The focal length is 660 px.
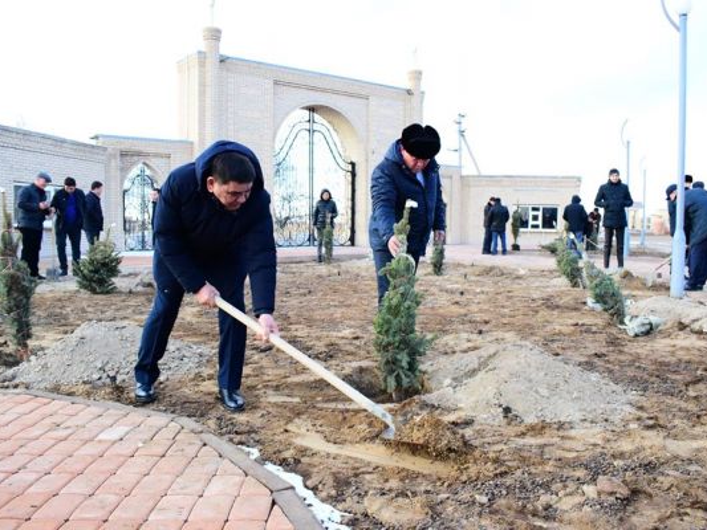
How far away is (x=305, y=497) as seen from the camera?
2.74 m

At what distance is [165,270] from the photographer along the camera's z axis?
12.8 ft

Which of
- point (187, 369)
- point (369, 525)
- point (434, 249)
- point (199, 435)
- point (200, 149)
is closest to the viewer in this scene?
point (369, 525)

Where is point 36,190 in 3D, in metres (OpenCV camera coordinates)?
(-5.03, -1.19, 10.62)

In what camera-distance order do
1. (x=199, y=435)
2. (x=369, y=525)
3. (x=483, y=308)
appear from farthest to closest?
(x=483, y=308) → (x=199, y=435) → (x=369, y=525)

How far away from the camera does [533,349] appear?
14.9 ft

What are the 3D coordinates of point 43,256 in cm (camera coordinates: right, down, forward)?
(-778, -22, 1675)

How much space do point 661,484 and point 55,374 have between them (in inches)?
150

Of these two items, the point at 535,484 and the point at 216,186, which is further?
the point at 216,186

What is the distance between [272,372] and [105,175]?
16330 millimetres

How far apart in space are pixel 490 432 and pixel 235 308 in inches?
62.7

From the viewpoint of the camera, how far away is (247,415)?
3824 mm

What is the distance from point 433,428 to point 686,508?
1.14 m

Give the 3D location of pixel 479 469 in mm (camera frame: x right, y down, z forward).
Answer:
(563, 916, 2946)

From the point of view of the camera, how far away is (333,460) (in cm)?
317

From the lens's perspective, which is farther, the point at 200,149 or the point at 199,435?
the point at 200,149

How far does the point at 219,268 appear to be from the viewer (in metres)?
3.95

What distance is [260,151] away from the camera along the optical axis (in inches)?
862

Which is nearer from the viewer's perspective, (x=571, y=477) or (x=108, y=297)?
(x=571, y=477)

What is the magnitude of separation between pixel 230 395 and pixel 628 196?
10.1 m

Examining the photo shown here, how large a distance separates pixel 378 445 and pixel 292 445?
44cm

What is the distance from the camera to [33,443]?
10.8 feet

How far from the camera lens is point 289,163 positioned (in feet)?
76.9
